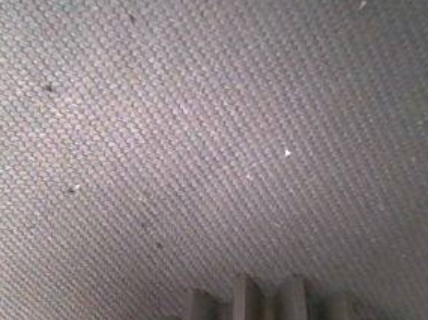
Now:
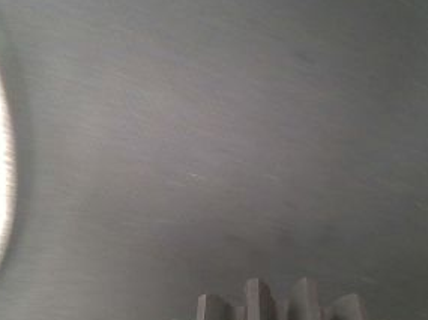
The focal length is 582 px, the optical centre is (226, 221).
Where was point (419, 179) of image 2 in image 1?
out of view
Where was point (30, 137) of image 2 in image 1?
out of view
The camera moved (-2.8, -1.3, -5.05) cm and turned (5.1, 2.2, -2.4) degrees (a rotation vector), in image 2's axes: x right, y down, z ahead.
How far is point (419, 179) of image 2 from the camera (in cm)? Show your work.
In image 1: out of view, so can't triangulate
Depth by eye ≈ 11.5 cm
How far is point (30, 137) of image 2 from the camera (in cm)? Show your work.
In image 1: out of view, so can't triangulate
Depth by eye ≈ 11.2 cm
